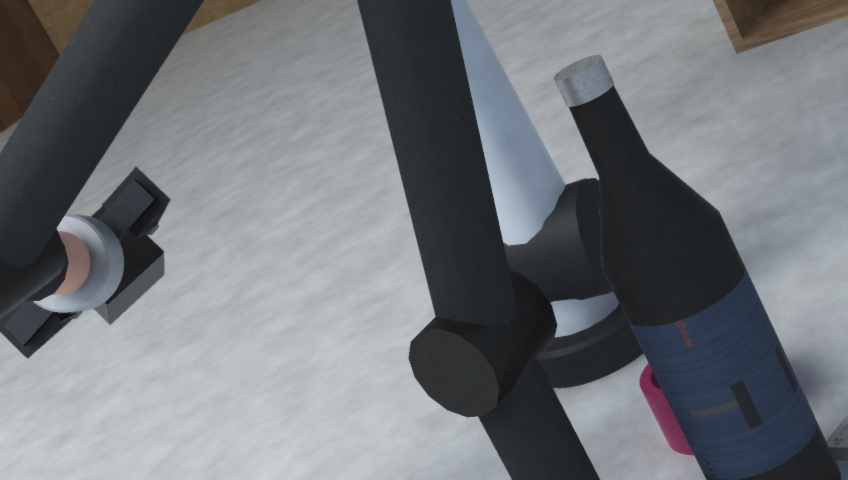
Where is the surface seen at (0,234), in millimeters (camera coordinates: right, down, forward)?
(-228, -3, 857)

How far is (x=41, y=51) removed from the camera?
16.857 feet

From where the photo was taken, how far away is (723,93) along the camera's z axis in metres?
1.778

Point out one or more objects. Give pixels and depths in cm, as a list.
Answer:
- bottle [692,303]: 90.5 cm

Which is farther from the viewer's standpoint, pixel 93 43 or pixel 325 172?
pixel 325 172

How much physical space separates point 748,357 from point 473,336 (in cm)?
16.5

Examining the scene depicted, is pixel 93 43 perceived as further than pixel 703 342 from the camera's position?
No

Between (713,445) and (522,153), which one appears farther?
(522,153)

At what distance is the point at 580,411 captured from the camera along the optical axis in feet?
4.020

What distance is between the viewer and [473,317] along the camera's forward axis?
889 mm

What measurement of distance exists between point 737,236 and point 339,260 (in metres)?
0.639

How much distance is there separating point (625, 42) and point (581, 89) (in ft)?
4.382

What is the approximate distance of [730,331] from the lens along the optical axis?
91.4 cm

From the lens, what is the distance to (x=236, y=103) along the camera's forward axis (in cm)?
329.8

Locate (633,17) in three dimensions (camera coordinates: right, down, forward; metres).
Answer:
(0.304, -0.323, 2.309)

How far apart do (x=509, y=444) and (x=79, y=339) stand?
1.339 meters

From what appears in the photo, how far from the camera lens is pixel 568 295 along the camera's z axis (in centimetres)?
125.7

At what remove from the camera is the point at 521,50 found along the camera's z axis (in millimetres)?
2465
